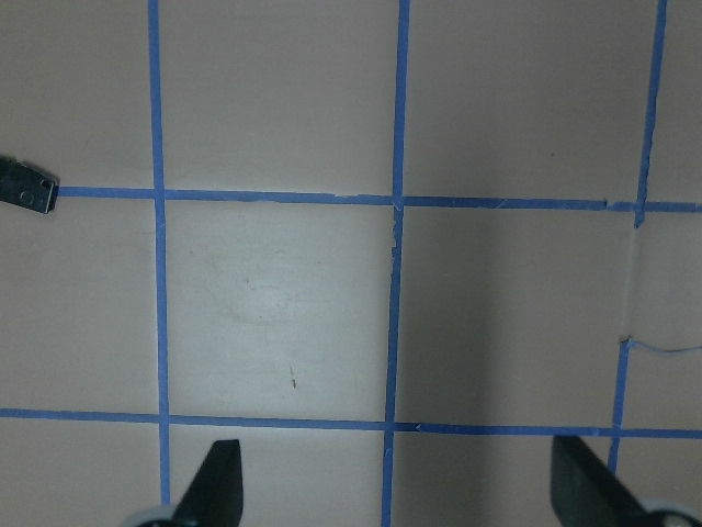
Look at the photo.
Point 150,97 — depth? The distance between the lens and point 150,97 is 50.0 centimeters.
distance camera point 508,401 Seen from the camera, point 508,401 lies at a depth of 54.0 centimeters.
In this picture, how far from the camera is point 233,40? The camera is separated from point 233,40 by 49.1 centimeters.
Please compute the straight-line distance between point 343,41 and point 614,281. The vector from point 343,41 to point 614,281 has a length of 36.3 centimeters.
I need to know: is point 377,412 over 34 centimeters from the camera? (yes/no) yes
Depth to point 343,41, please. Along the camera's viewing axis, point 343,41 is 49.0 centimeters out.
